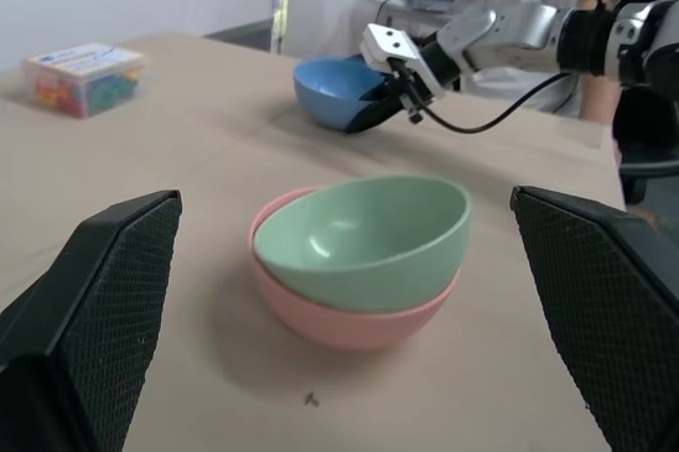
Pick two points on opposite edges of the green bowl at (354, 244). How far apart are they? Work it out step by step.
Real size ≈ 12.4 cm
Opposite edges: (254, 244), (466, 244)
Size in the image = 466 − 254 = 212 px
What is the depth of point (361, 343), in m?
0.27
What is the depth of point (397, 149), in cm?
55.5
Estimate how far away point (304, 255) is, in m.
0.34
